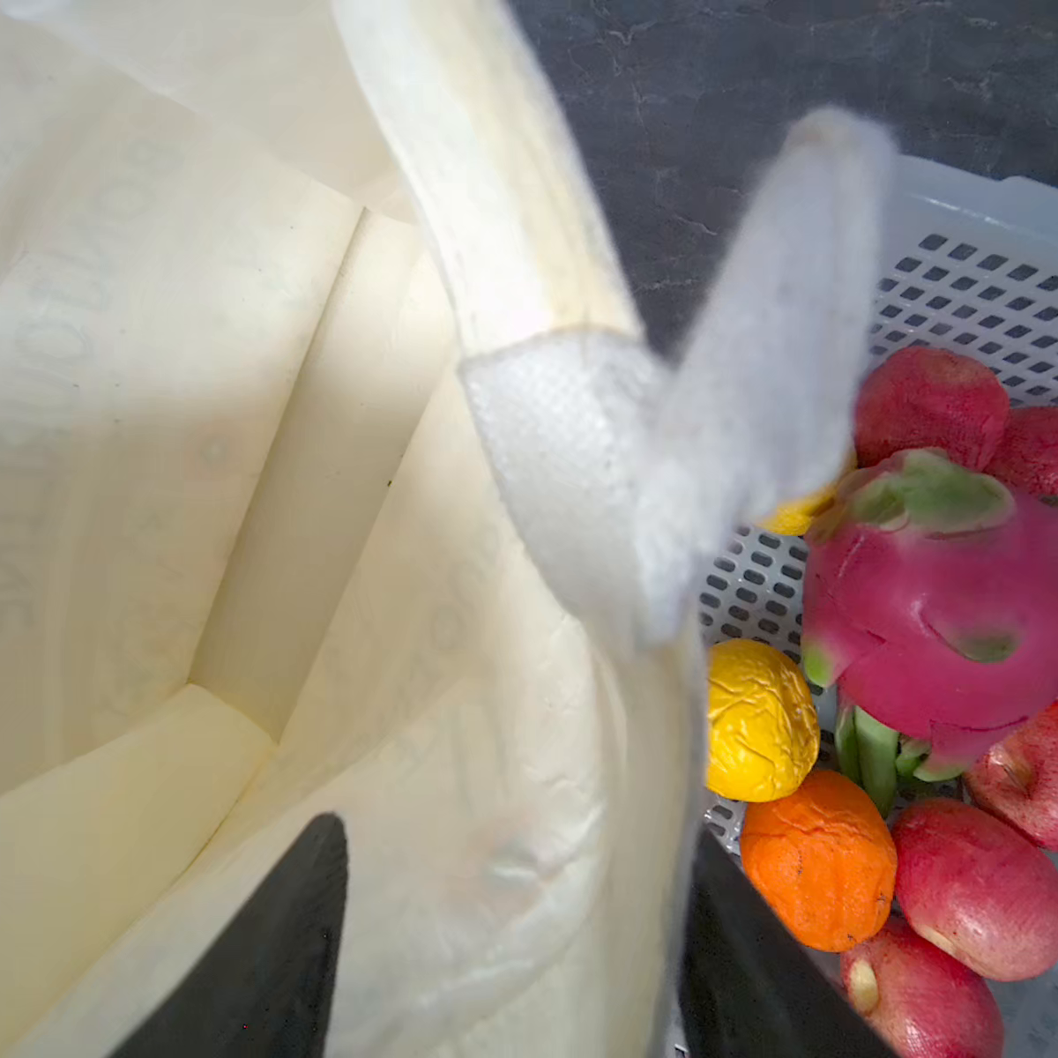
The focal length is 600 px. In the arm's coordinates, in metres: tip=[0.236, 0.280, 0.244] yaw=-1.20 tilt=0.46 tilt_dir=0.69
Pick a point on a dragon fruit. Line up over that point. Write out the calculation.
Dragon fruit: pixel (949, 596)
Going straight down, the gripper lands at: (556, 603)
Offset right in the image ≈ 0.130 m
Offset up in the image ≈ 0.020 m
Image right, in the arm's axes = (cos(yaw), sin(yaw)) = (cos(-1.20), sin(-1.20)) = (0.362, -0.932)
Image up, in the arm's axes = (-sin(yaw), cos(yaw)) = (0.932, 0.362)
Move = offset right · image right + offset up · image up = 0.130 · (0.362, -0.932) + 0.020 · (0.932, 0.362) = (0.066, -0.114) m
Goal = tip + move = (0.236, 0.280) + (0.066, -0.114) = (0.302, 0.166) m
Distance to move = √(0.066² + (-0.114)²) = 0.132 m
Lined up before the move (within 0.02 m)? 0.132 ≥ 0.02, so no
